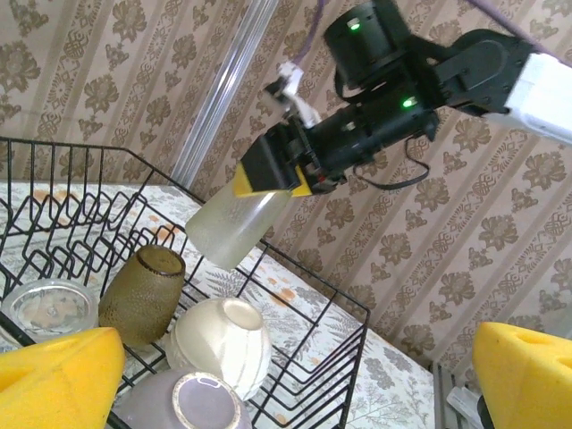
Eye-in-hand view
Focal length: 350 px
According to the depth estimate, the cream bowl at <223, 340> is 12.9 inches from the camera.
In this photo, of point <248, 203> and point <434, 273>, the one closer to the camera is point <248, 203>.
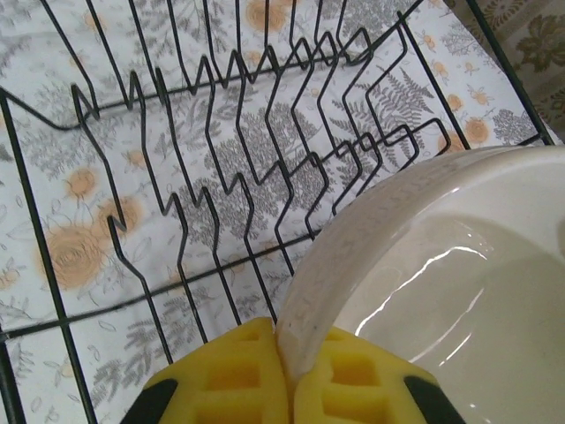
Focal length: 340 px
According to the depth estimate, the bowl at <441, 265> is 4.8 inches from the camera.
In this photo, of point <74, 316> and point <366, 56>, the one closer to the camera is point <74, 316>.
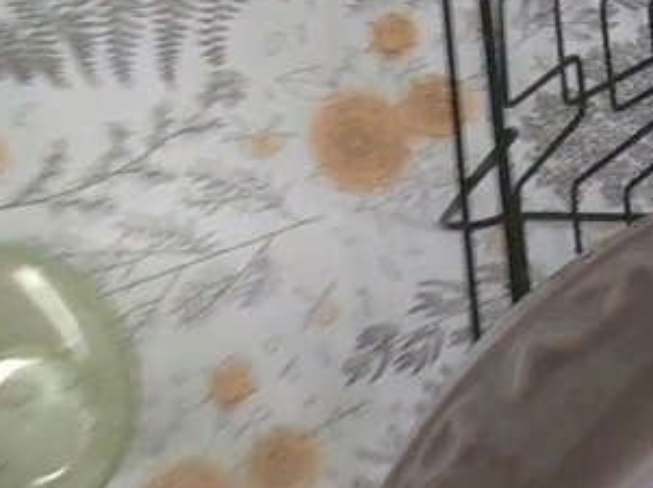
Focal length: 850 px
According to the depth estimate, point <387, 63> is 15.3 inches from the camera.
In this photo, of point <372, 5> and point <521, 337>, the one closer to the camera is point <521, 337>.
